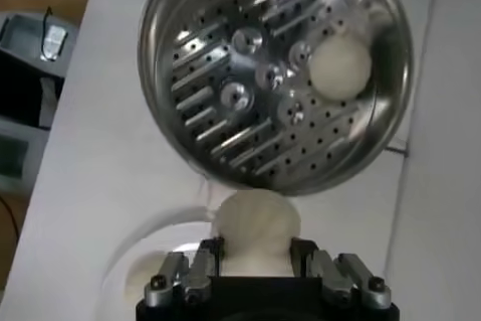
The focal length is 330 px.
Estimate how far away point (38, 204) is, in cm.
51.8
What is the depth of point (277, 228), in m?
0.231
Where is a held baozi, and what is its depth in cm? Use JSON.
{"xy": [255, 227], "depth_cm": 23.1}
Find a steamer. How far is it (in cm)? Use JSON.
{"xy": [218, 40], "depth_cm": 41.0}
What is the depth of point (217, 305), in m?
0.142
